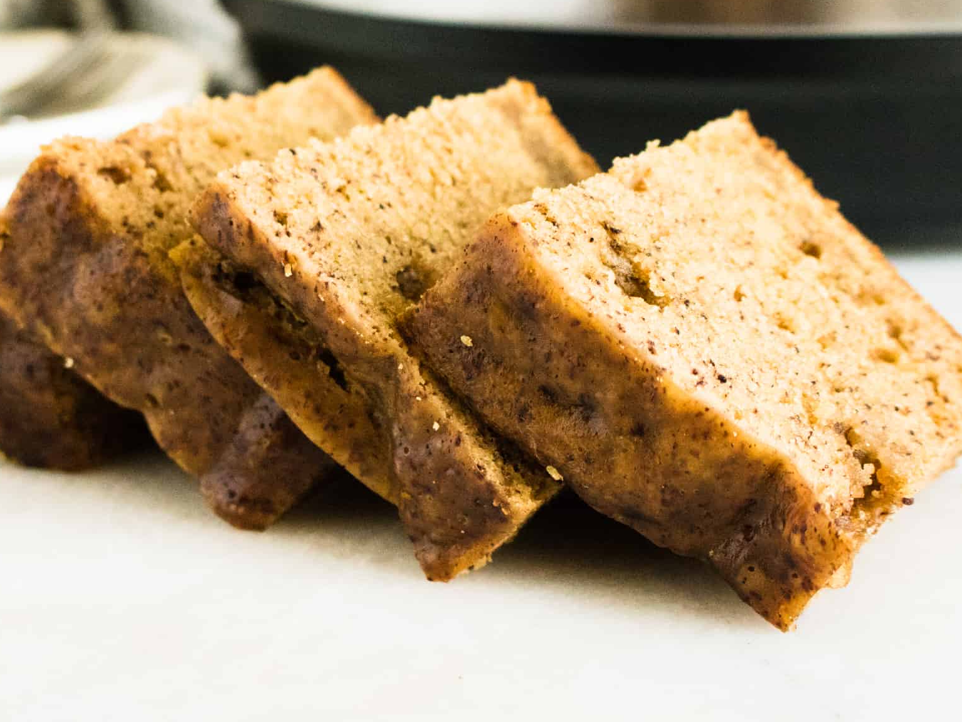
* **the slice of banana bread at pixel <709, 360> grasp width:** 8.3 cm
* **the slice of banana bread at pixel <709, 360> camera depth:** 34.8 cm
